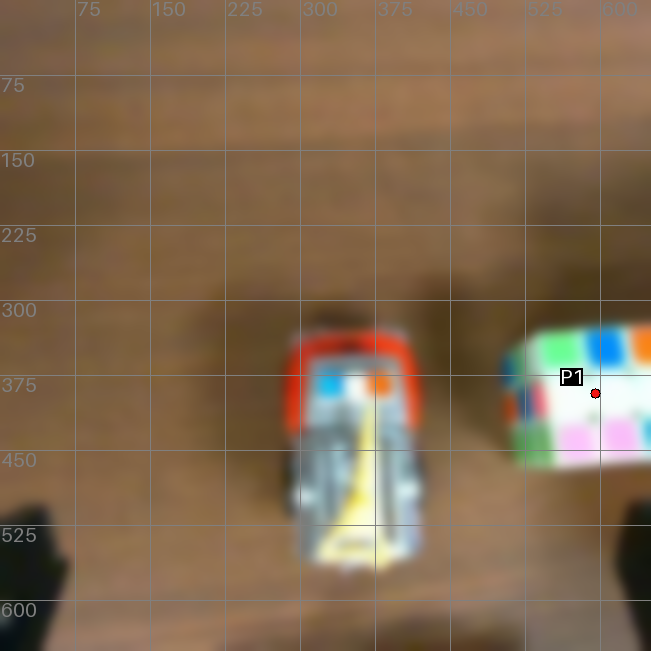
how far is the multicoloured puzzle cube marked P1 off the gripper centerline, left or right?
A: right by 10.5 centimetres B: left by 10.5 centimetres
A
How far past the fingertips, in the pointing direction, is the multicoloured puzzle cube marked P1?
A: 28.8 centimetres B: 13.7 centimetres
B
